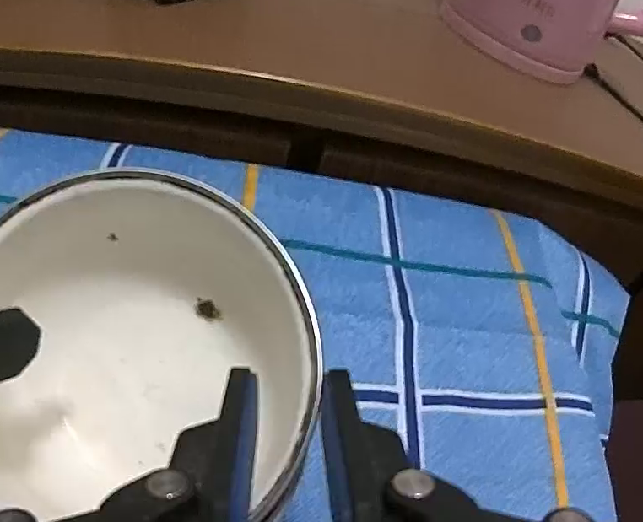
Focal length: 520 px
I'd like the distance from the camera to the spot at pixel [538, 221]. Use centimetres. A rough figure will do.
37 cm
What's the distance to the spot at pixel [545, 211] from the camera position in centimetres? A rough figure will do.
36 cm
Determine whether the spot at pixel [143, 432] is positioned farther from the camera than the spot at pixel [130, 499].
yes
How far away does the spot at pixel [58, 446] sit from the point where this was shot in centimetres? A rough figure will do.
14 cm
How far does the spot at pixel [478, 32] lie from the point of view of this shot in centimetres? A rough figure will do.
38 cm
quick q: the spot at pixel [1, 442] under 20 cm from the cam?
yes
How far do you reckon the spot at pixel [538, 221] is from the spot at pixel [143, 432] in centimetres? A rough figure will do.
32 cm
